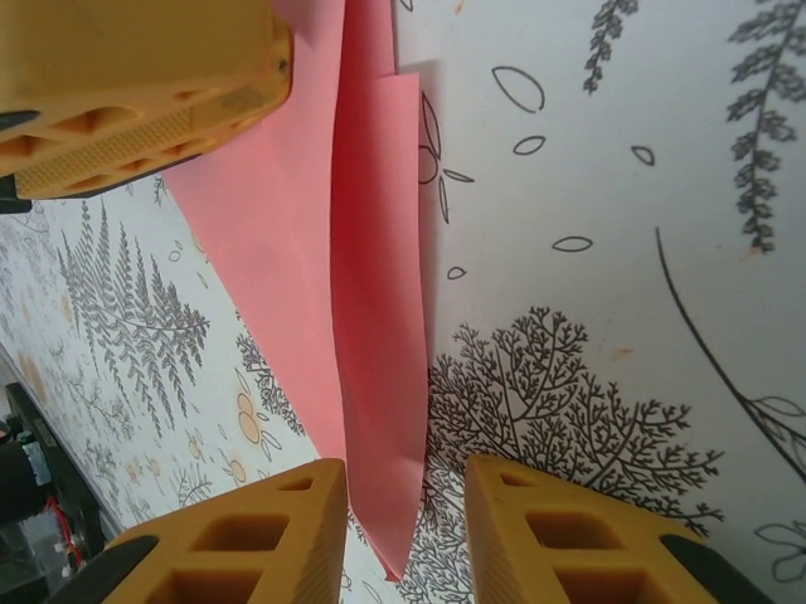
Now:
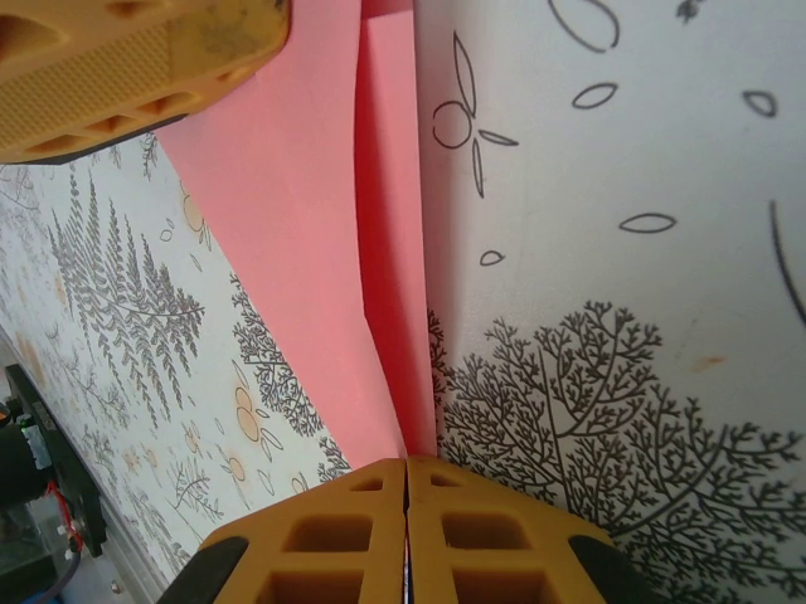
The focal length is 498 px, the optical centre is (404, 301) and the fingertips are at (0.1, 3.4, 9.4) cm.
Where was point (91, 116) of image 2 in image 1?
[122, 160]
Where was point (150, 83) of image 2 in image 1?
[174, 133]
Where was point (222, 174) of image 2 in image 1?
[228, 202]
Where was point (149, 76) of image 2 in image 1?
[175, 128]
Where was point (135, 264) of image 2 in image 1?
[144, 283]
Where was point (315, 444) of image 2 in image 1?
[310, 442]
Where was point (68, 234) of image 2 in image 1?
[78, 256]
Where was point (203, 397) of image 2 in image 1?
[207, 404]
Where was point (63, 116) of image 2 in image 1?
[102, 161]
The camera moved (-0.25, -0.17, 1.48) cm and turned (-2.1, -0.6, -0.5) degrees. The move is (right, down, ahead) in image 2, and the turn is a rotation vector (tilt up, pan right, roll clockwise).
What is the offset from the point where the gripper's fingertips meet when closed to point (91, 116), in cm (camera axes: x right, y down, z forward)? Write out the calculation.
Match in image 1: (122, 160)
Lens distortion: small
Corrected for the turn = (122, 160) rotated by (2.1, 0.6, 0.5) degrees = (127, 139)
Shift in x = 127 − 91 = 36 px
Pixels from centre = 127 − 404 = -277 px
Depth = (focal length × move right − pixels from centre × move ahead) ÷ shift = (498 × (-0.25) − (-277) × 1.48) ÷ 36 = (-124.5 − (-409.96)) ÷ 36 = 285.46 ÷ 36 = 7.9 cm
Right of the camera = (x − centre x) × depth ÷ focal length = (91 − 404) × 7.9 ÷ 498 = -5.0 cm
Down from the camera = (y − centre y) × depth ÷ focal length = (116 − 301) × 7.9 ÷ 498 = -2.9 cm
Offset = (right, down, depth) − fingertips = (-5.0, -2.9, 7.9) − (0.1, 3.4, 9.4) = (-5.1, -6.3, -1.5) cm
Between the fingers? no
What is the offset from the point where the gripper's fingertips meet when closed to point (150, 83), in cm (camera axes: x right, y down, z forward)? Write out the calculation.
Match in image 1: (174, 133)
Lens distortion: small
Corrected for the turn = (174, 133) rotated by (2.1, 0.6, 0.5) degrees = (179, 111)
Shift in x = 179 − 150 = 29 px
Pixels from centre = 179 − 404 = -225 px
Depth = (focal length × move right − pixels from centre × move ahead) ÷ shift = (498 × (-0.25) − (-225) × 1.48) ÷ 29 = (-124.5 − (-333)) ÷ 29 = 208.5 ÷ 29 = 7.2 cm
Right of the camera = (x − centre x) × depth ÷ focal length = (150 − 404) × 7.2 ÷ 498 = -3.7 cm
Down from the camera = (y − centre y) × depth ÷ focal length = (83 − 301) × 7.2 ÷ 498 = -3.2 cm
Offset = (right, down, depth) − fingertips = (-3.7, -3.2, 7.2) − (0.1, 3.4, 9.4) = (-3.8, -6.6, -2.2) cm
Between the fingers? no
